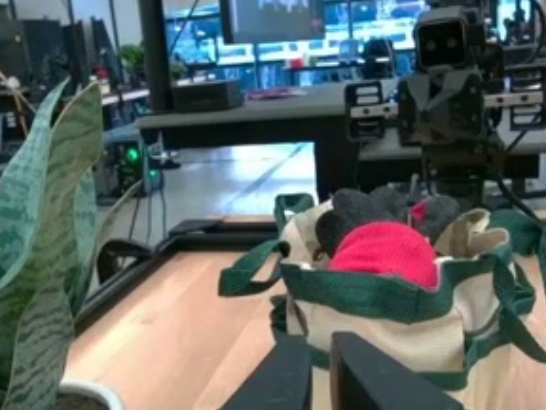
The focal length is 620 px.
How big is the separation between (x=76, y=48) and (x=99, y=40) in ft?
0.86

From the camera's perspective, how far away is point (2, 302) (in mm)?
251

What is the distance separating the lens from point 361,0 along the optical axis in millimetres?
4343

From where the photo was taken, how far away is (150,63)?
3.994 feet

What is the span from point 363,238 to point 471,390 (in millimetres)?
92

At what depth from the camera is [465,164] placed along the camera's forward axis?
0.72m

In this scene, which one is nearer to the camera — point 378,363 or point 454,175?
point 378,363

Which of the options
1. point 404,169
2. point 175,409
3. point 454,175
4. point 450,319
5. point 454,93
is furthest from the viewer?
point 404,169

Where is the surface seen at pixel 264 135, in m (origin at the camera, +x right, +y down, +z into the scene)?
(-0.016, -0.128, 1.160)

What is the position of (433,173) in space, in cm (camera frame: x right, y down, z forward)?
(19.2, -3.7, 74.9)

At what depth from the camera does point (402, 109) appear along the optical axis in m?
0.58

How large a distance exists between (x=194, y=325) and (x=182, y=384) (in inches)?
4.36

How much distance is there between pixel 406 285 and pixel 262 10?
978 millimetres

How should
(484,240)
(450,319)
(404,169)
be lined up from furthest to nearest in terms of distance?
(404,169), (484,240), (450,319)

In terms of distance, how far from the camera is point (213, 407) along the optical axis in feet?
1.45

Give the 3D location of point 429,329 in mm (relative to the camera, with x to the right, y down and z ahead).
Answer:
(70, 56, 274)

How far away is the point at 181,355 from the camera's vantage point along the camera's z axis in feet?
1.72

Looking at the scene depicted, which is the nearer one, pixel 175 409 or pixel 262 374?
pixel 262 374

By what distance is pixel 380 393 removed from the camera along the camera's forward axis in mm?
79

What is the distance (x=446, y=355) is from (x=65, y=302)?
0.566ft

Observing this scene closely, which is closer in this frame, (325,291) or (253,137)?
(325,291)

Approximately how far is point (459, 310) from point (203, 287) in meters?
0.42

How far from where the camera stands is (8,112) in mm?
5080
